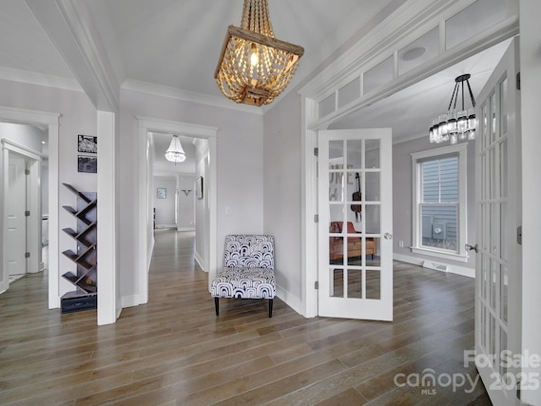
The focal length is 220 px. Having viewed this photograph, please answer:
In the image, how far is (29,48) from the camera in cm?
197

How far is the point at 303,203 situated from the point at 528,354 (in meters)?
1.73

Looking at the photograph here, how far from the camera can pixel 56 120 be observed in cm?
242

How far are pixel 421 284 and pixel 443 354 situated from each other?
6.07 feet

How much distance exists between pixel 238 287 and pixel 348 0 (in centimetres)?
260

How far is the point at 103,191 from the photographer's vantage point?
2115 millimetres

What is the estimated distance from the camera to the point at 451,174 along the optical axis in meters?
4.48

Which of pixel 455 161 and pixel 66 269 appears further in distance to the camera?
pixel 455 161

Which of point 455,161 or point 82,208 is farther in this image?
point 455,161

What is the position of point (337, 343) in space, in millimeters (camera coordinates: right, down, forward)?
(560, 1211, 1972)

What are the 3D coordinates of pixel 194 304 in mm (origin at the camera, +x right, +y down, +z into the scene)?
(-930, 1226, 2653)

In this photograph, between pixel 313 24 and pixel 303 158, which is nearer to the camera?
pixel 313 24

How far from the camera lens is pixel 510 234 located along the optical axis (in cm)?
117

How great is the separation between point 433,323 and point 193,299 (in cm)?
265

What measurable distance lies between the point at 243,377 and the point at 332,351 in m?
0.76

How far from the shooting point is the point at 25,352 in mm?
1687

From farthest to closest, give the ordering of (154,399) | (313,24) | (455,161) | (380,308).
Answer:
(455,161) > (380,308) > (313,24) > (154,399)

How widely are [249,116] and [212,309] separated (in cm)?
259

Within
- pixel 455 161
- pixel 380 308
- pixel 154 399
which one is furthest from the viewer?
pixel 455 161

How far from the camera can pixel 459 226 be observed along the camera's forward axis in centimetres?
428

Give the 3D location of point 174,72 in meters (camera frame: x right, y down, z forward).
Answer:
(-1.08, -1.45, 2.44)

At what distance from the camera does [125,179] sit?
251cm

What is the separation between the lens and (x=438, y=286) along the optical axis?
11.4ft
